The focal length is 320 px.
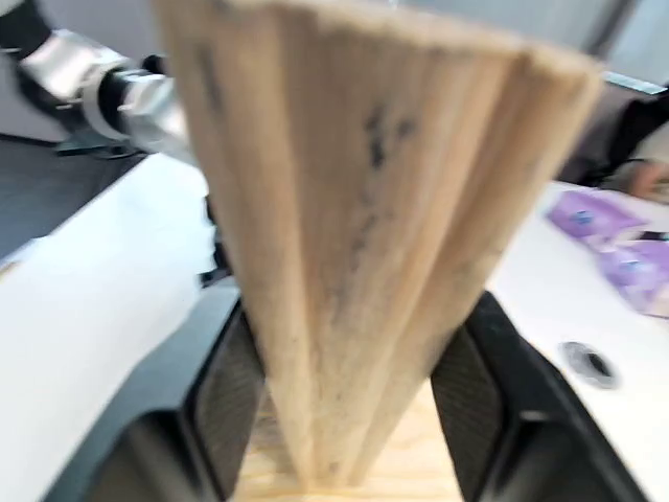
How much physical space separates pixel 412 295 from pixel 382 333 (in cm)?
1.1

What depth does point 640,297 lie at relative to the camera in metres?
0.417

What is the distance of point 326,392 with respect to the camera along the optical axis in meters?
0.082

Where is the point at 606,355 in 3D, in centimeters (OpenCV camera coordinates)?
(27.2, 8.9, 32.0)

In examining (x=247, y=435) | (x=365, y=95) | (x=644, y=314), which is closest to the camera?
(x=365, y=95)

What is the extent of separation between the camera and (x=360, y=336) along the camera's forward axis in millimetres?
67

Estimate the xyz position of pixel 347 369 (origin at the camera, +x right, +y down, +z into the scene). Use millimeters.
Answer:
(2, 24, 74)

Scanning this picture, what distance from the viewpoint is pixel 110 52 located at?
27.5 cm

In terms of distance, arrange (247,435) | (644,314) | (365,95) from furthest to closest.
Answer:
(644,314), (247,435), (365,95)

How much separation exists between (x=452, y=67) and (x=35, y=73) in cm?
35.3

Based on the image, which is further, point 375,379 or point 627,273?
point 627,273

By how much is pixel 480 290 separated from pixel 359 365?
1.23 inches

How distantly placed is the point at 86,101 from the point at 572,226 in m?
0.663

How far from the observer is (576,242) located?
0.511m

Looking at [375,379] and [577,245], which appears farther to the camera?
[577,245]

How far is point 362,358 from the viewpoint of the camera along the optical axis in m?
0.071

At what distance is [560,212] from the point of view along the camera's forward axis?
0.550m

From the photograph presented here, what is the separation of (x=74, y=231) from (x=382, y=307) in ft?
1.290

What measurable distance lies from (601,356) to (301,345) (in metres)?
0.375

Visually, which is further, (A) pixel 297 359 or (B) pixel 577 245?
(B) pixel 577 245

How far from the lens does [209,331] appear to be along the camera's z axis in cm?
6.1

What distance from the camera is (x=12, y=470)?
165 millimetres

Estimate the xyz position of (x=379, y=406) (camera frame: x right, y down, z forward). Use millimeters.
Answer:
(12, 39, 88)
